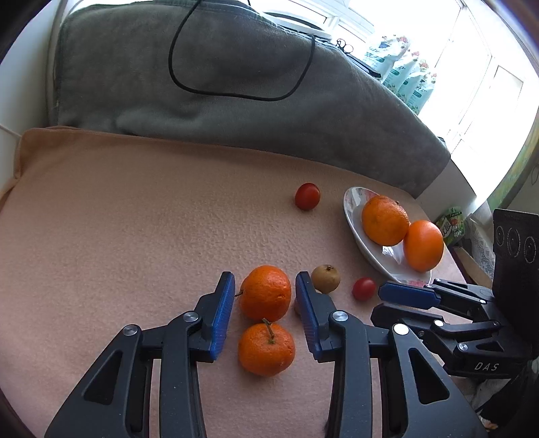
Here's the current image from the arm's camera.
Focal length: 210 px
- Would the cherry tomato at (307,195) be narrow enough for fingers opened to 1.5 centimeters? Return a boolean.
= false
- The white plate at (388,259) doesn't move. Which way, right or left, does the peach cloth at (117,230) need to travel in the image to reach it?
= right
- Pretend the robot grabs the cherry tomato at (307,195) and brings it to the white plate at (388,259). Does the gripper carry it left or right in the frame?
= right
